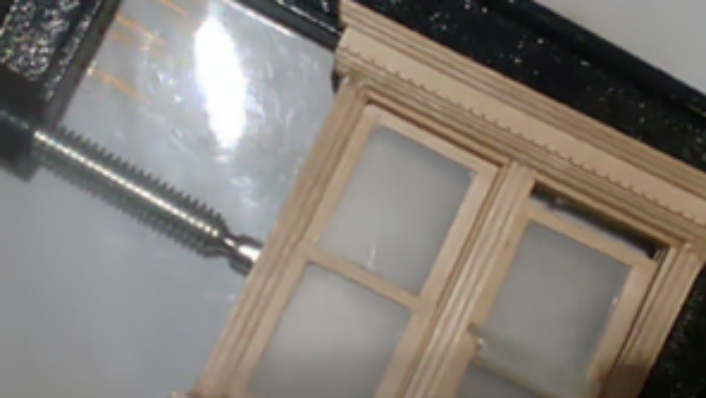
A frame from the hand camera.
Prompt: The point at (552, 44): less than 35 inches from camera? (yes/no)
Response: Yes

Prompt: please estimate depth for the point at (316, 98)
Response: 15.3 inches

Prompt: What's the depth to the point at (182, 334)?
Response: 14.9 inches

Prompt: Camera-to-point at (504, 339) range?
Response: 14.6 inches

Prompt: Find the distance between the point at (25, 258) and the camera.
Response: 14.7 inches

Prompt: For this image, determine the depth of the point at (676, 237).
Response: 14.6 inches

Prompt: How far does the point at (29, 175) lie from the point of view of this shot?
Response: 14.8 inches

